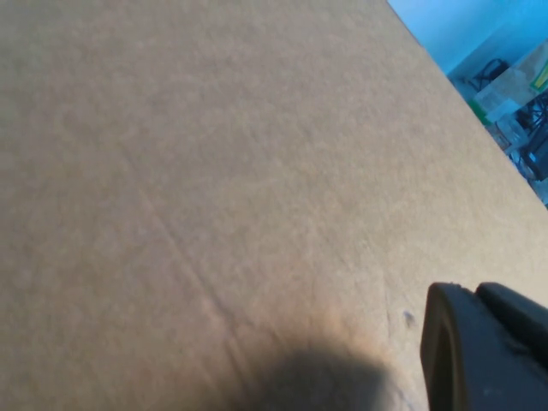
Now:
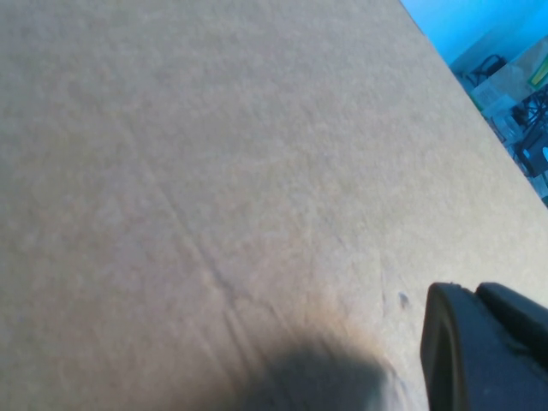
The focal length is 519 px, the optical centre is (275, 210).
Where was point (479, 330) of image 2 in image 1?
on the gripper
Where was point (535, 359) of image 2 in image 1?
on the gripper
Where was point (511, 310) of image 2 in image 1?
on the gripper
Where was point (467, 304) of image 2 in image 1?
on the gripper
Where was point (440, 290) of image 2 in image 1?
on the gripper
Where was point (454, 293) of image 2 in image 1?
on the gripper
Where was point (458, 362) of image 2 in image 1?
on the gripper
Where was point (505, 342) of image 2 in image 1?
on the gripper
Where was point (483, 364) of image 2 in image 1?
on the gripper
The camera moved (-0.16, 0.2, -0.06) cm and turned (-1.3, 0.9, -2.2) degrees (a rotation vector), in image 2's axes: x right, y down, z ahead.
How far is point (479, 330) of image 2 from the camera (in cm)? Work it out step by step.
In image 1: it moves with the camera, so can't triangulate
Estimated depth ~ 9.2 cm
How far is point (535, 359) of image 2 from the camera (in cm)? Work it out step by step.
In image 1: it moves with the camera, so can't triangulate
Estimated depth ~ 8.3 cm
